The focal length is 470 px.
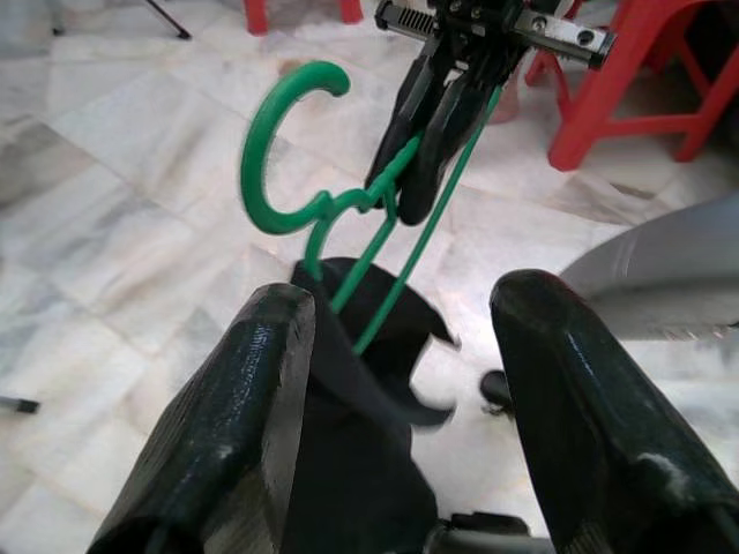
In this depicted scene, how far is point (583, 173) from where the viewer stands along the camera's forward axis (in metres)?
1.092

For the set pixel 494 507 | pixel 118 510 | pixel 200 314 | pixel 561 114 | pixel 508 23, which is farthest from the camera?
pixel 561 114

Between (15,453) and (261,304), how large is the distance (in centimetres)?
108.2

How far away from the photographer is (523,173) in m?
1.097

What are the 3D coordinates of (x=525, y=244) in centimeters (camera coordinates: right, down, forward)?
(32.8, -7.0, 102.0)

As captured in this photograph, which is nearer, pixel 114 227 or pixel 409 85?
pixel 409 85

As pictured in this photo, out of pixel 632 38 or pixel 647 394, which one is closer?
pixel 647 394

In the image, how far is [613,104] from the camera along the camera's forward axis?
3.238 ft

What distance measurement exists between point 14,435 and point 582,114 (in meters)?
1.326

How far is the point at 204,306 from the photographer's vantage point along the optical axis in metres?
0.966

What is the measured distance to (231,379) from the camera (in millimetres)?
64

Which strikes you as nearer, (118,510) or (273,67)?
(118,510)

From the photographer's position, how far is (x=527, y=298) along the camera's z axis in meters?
0.089

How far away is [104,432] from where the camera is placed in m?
0.879

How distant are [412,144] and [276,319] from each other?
0.511 feet

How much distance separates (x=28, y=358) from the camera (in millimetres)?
947

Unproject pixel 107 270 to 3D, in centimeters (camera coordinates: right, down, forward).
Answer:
(-58.0, -1.3, 101.5)

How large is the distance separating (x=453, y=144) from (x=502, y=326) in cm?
13.2

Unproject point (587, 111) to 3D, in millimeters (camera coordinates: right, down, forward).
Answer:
(461, -359, 1016)

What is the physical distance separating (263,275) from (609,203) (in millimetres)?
780

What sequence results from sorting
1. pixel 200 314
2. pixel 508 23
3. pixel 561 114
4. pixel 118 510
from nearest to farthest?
1. pixel 118 510
2. pixel 508 23
3. pixel 200 314
4. pixel 561 114

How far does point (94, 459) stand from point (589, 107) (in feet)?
3.991

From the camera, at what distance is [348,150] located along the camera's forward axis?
3.645 ft
